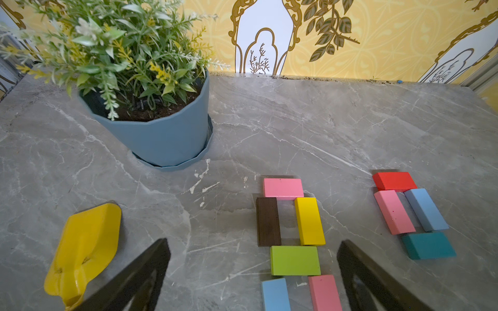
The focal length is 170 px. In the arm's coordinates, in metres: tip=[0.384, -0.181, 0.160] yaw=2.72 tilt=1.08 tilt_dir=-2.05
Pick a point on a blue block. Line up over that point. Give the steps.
Blue block: pixel (275, 295)
Spot straight below the gripper: (236, 266)
Offset right in the picture ≈ 0.045 m
Offset up in the picture ≈ -0.027 m
Picture right, in the arm's axes = (cos(yaw), sin(yaw)) = (cos(2.72), sin(2.72)) = (-0.912, 0.409)
Picture up, in the arm's axes = (-sin(yaw), cos(yaw)) = (-0.409, -0.912)
Move = offset right × picture right + offset up × picture up = 0.045 × (-0.912, 0.409) + (-0.027) × (-0.409, -0.912) = (-0.030, 0.043) m
Target = tip + move = (0.384, -0.181) + (-0.030, 0.043) = (0.354, -0.138) m
Distance to move = √((-0.030)² + 0.043²) = 0.052 m
Lined up before moving (within 0.02 m)? 0.052 ≥ 0.02, so no
